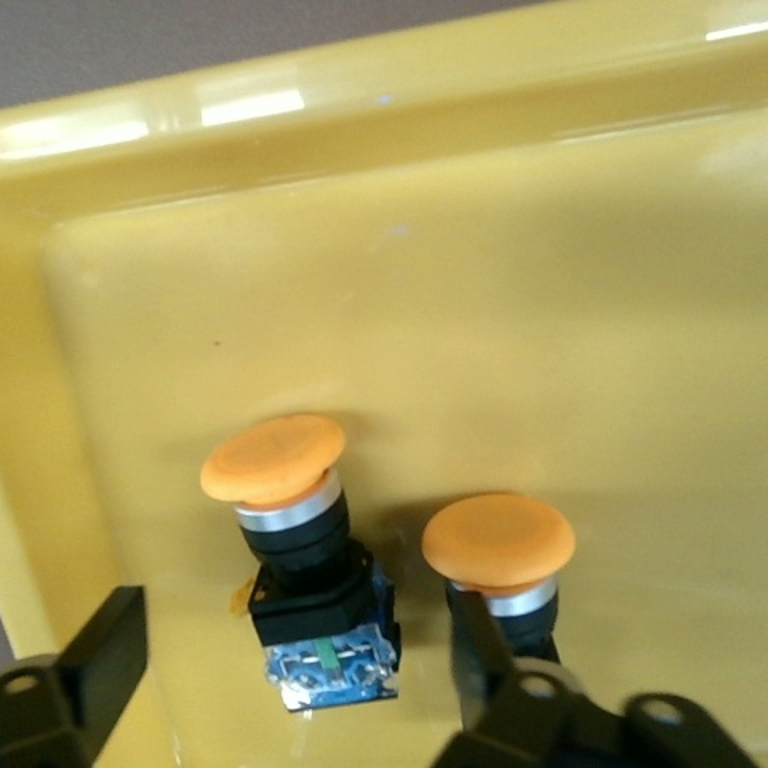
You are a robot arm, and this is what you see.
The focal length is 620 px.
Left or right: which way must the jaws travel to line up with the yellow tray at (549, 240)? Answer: Right
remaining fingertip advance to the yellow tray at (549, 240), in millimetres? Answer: 6 millimetres
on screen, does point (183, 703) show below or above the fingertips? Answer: Below
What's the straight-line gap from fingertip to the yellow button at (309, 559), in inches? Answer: 0.6 inches
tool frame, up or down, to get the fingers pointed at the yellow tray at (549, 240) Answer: Up
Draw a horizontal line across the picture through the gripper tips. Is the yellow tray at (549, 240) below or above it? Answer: Above
